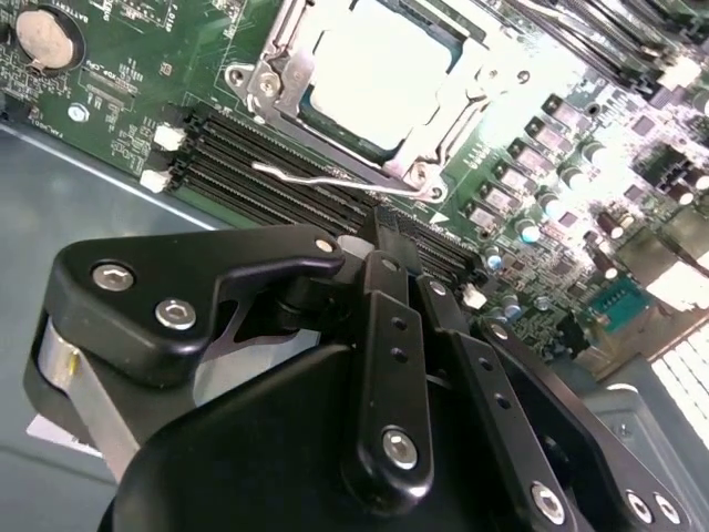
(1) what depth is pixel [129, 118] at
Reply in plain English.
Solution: Its depth is about 18.0cm.
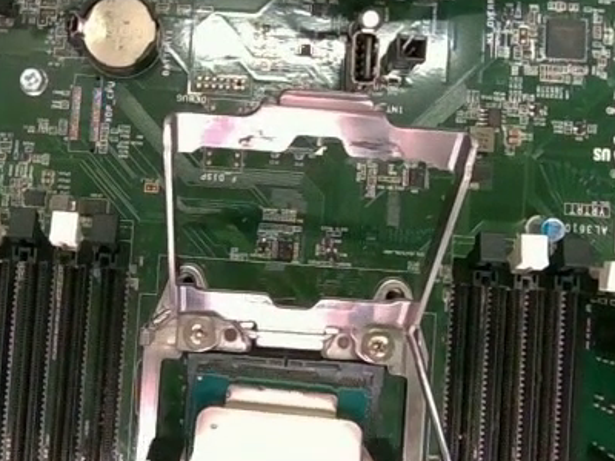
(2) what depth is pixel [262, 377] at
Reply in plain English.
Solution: Its depth is about 15.8cm.
